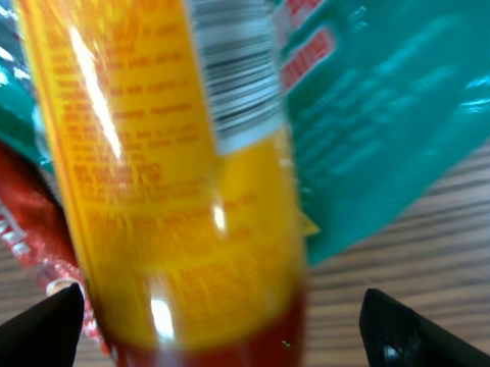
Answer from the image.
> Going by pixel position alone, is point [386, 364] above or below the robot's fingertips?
below
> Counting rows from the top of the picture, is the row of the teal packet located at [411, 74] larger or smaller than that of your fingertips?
smaller
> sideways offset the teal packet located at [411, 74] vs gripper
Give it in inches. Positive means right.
2.0
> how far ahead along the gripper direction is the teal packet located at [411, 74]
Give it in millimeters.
19
